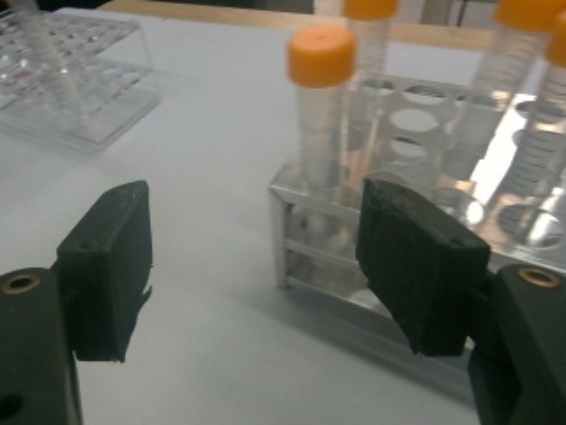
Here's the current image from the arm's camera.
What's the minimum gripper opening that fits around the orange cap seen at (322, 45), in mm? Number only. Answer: 19
